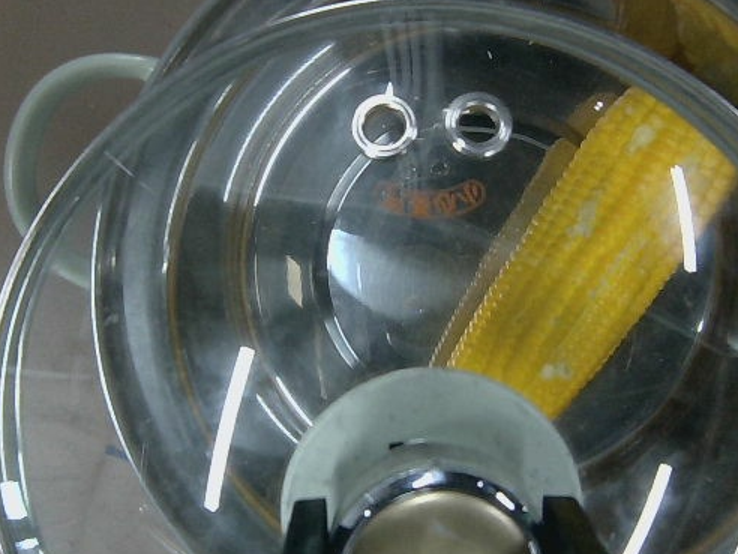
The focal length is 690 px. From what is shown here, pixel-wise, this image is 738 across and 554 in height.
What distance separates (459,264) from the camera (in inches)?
11.18

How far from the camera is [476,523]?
0.462ft

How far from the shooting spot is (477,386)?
0.17m

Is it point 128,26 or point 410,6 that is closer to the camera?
point 410,6

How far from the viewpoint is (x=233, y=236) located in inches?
10.49

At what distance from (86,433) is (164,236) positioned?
16.7cm

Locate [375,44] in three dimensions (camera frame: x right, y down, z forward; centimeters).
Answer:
(0.2, -8.5, 25.4)

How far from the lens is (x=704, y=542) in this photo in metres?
0.24

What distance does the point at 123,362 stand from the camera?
23.1 cm

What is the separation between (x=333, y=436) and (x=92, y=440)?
0.23 metres

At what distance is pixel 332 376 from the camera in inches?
11.49

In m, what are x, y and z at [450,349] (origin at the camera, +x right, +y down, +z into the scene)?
(0.033, 0.029, 0.277)

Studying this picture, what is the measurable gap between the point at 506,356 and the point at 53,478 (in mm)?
250

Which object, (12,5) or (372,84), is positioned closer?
(372,84)

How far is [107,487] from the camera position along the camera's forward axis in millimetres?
357

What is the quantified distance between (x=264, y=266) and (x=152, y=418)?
0.242 ft

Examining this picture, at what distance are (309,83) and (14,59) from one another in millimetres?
166

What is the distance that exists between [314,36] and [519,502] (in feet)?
0.44

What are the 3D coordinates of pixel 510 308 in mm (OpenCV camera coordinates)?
(51, 11, 247)

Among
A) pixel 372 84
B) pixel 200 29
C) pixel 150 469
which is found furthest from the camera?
pixel 372 84

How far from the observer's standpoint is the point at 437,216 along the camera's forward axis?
0.915 ft

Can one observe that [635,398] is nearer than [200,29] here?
No

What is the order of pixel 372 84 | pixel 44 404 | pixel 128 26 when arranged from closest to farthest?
pixel 372 84
pixel 128 26
pixel 44 404
